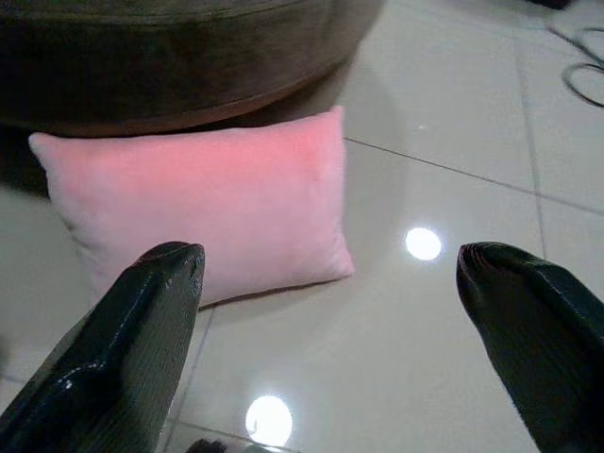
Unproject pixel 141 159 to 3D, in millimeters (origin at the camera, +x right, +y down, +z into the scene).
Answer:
(-182, -74, 445)

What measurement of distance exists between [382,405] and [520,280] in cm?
53.2

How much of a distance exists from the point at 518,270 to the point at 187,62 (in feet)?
1.311

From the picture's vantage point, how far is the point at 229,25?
38.7cm

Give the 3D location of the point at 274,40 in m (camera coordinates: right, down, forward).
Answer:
(-0.027, -0.208, 0.436)

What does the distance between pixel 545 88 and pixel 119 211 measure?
3.301 feet

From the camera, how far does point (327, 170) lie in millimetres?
516

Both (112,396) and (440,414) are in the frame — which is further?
(440,414)

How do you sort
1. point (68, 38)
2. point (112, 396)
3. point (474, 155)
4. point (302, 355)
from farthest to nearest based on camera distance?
point (474, 155) > point (302, 355) > point (68, 38) > point (112, 396)

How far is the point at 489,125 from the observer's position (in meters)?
0.853

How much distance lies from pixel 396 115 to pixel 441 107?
4.53 inches

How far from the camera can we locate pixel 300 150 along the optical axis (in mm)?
499

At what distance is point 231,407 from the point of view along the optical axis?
51.9cm

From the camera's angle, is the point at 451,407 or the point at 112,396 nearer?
the point at 112,396

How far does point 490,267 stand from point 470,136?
84.0 cm

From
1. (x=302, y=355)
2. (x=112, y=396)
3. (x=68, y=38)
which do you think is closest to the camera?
(x=112, y=396)

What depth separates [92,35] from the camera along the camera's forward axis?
346 millimetres

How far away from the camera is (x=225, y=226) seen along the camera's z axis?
471mm

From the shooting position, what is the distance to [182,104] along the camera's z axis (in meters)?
0.443

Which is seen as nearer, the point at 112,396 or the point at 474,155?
the point at 112,396

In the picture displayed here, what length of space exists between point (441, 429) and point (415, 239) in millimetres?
300

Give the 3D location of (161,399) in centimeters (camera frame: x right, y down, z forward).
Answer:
(-2.7, 3.5, 7.7)

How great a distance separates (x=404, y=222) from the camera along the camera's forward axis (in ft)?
2.292
